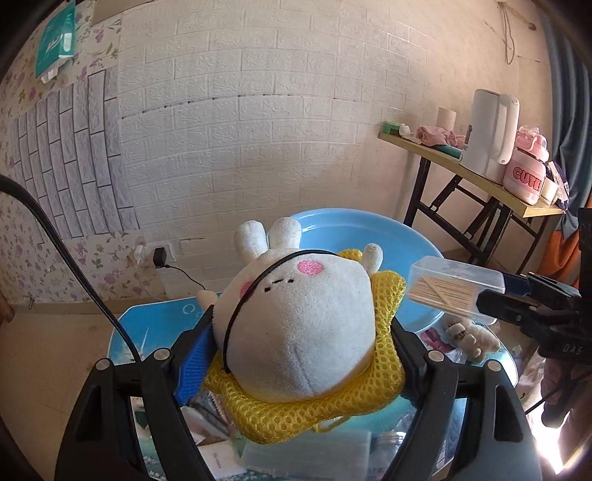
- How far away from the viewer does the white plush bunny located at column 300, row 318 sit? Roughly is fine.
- Approx. 76 millimetres.
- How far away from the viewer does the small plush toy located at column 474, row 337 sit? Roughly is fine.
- Approx. 216 millimetres.
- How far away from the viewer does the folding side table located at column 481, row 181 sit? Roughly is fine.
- Approx. 371 millimetres.
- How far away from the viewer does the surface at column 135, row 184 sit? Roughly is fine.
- Approx. 579 millimetres.
